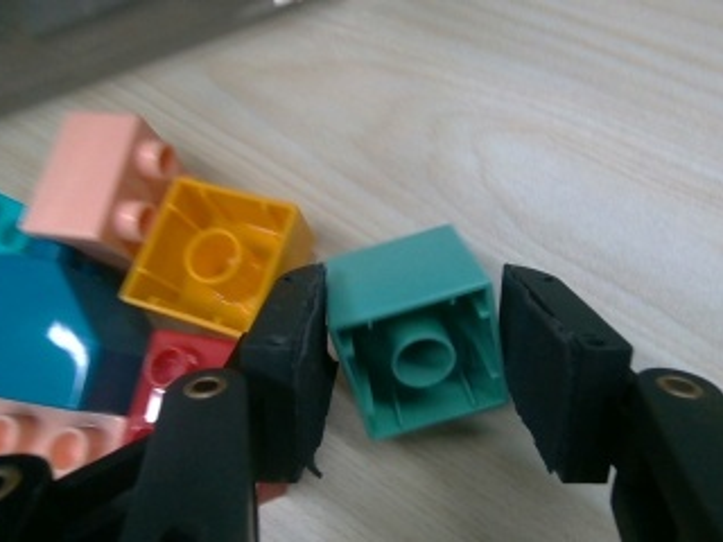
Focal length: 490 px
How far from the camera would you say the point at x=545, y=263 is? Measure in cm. The camera is separated from the point at x=545, y=263 by 12.2 centimetres.
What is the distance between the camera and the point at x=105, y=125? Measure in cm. The camera is separated from the point at x=105, y=125 by 11.4 centimetres.
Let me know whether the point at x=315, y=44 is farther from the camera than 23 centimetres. No.
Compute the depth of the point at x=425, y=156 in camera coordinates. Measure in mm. The depth of the point at x=425, y=156 is 136 millimetres.
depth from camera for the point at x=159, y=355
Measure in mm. The range from the camera to the point at x=159, y=355 is 105 millimetres.
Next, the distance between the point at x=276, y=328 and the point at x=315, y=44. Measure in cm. The straight-line distance between the point at x=276, y=328 and the point at x=315, y=44 is 11.4 centimetres.
